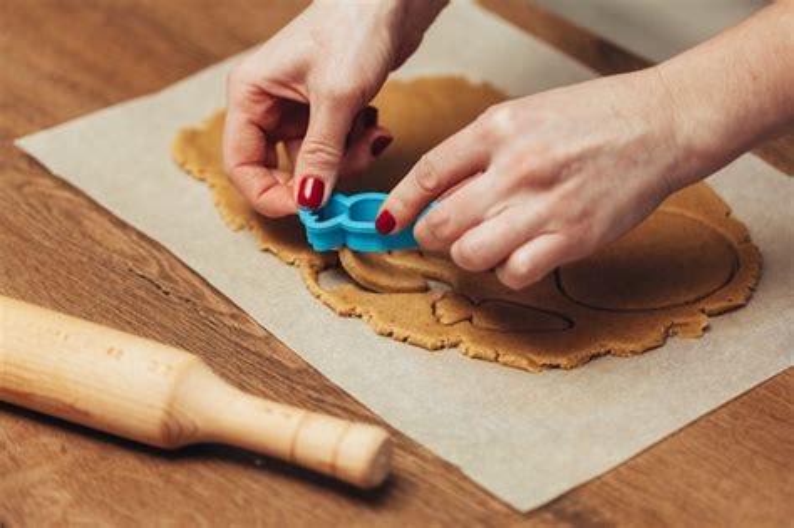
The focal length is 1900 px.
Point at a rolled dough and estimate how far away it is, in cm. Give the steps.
Pixel: (474, 304)
Endpoints: (178, 163), (741, 304)
Apparent size = sqrt((741 - 178)^2 + (304 - 163)^2) = 580 px
Real size ≈ 29.6 cm
Depth = focal length * real size / apparent size = 1900 * 29.6 / 580 = 97.0 cm
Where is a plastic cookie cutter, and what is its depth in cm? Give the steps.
Pixel: (354, 225)
Endpoints: (300, 220), (412, 230)
Apparent size = sqrt((412 - 300)^2 + (230 - 220)^2) = 112 px
Real size ≈ 5.7 cm
Depth = focal length * real size / apparent size = 1900 * 5.7 / 112 = 96.7 cm
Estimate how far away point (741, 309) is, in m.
0.958
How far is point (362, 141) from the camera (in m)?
1.020
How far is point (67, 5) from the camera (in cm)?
122.7
